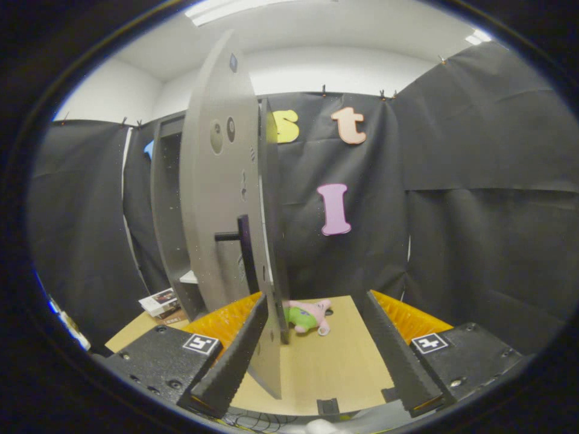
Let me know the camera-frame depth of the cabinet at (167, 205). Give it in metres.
About 0.585 metres.

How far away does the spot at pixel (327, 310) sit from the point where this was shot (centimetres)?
Maybe 79.7 centimetres.

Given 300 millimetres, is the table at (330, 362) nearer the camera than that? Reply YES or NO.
NO

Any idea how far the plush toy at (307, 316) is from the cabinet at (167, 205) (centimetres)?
About 68.3 centimetres apart.

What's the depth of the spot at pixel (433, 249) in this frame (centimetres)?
I'd estimate 73.9 centimetres.

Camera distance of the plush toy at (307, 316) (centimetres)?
Close to 63.2 centimetres.

